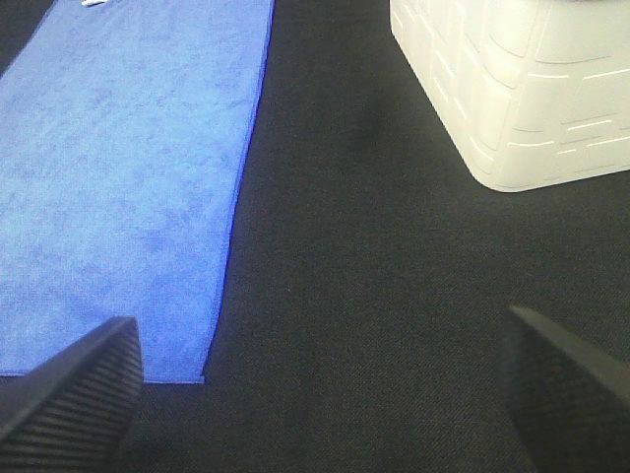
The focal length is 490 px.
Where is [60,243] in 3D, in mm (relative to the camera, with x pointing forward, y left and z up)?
(433, 222, -21)

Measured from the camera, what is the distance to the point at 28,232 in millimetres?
442

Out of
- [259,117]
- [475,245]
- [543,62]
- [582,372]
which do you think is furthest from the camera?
[259,117]

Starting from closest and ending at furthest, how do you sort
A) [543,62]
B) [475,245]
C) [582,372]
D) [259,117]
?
[582,372]
[543,62]
[475,245]
[259,117]

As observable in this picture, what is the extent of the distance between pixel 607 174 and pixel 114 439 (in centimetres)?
47.1

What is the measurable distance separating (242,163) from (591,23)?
0.31 meters

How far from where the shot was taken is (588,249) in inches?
16.00

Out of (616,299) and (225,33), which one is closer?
(616,299)

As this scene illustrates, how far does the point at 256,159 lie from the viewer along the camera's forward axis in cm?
48.4

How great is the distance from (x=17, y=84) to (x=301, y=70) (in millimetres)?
324

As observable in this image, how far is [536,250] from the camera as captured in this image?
0.41m

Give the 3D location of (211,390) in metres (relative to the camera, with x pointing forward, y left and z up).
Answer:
(0.352, 0.074, -0.121)

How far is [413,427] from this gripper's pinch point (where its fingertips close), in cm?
24.4

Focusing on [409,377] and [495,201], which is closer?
[409,377]

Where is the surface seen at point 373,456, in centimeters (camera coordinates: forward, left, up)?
(32.1, -3.8, -15.3)

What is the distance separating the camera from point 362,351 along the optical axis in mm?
363

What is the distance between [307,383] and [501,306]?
159mm

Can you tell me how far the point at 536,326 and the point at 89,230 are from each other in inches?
16.46

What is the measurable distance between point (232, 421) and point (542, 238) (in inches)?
11.22

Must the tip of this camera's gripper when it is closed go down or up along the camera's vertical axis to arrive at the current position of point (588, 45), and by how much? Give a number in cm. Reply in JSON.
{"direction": "up", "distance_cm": 14.1}

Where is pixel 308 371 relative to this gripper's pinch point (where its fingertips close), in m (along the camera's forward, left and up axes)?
(0.236, 0.005, -0.079)

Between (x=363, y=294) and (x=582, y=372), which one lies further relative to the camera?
(x=363, y=294)

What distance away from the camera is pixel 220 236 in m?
0.43

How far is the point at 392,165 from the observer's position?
0.47m

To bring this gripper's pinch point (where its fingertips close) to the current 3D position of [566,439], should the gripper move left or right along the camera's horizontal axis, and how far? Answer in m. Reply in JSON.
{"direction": "right", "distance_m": 0.047}

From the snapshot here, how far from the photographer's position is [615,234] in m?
0.41

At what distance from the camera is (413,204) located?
0.44 meters
